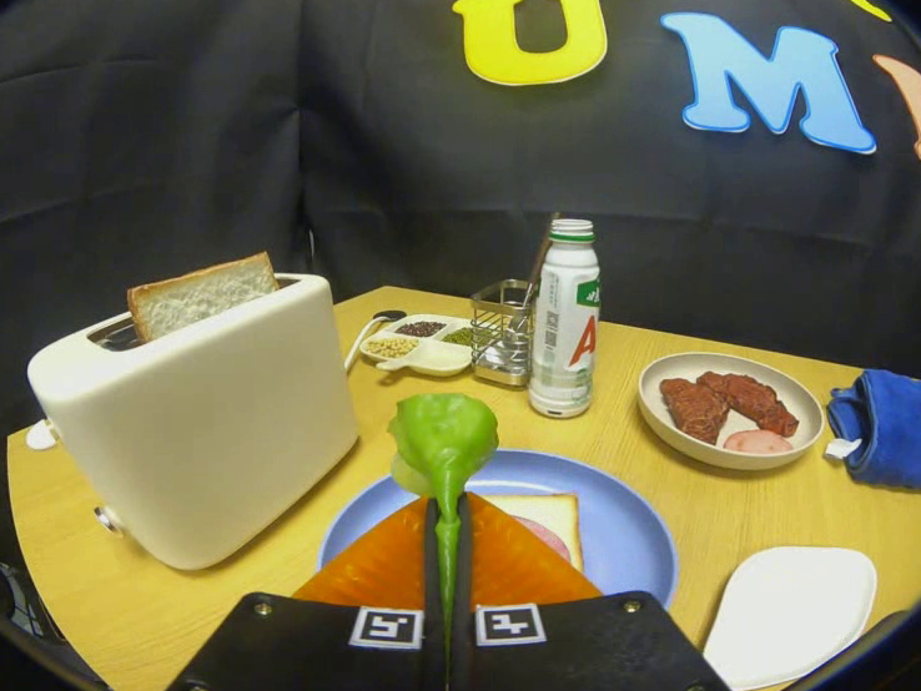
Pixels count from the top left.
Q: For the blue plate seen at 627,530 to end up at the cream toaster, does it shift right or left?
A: left
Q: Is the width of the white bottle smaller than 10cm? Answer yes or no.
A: Yes.
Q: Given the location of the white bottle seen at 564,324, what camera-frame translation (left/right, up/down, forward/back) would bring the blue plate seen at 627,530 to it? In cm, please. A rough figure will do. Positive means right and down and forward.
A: -2, -16, 12
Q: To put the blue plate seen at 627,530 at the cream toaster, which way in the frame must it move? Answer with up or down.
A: up
